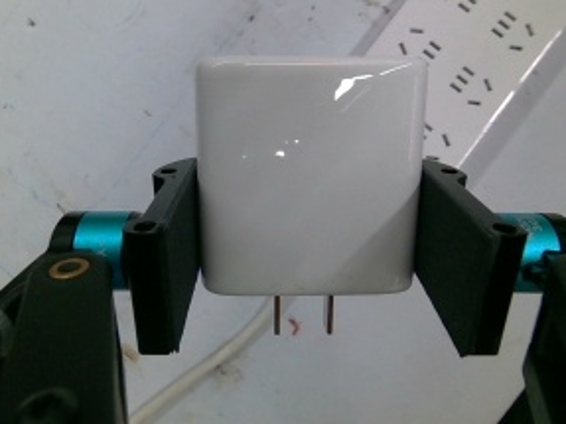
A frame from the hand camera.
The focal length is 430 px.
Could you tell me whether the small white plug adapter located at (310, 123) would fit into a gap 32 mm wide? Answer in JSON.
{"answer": false}
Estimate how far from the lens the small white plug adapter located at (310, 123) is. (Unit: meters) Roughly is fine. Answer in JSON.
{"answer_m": 0.09}
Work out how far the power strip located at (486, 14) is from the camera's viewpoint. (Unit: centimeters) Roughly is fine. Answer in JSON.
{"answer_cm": 26}
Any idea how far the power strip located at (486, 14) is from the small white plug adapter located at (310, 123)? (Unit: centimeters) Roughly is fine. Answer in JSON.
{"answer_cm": 22}
